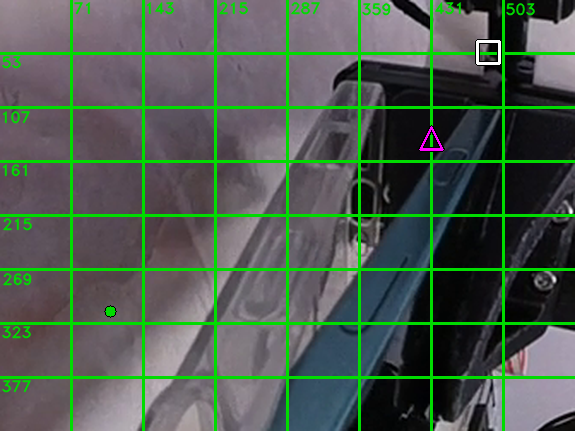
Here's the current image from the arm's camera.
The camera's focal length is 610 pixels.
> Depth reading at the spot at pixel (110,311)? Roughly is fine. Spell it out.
One hundred forty-five millimetres
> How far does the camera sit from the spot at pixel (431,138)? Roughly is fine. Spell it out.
One hundred forty-five millimetres
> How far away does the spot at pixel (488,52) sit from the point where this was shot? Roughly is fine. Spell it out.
One hundred fifty-eight millimetres
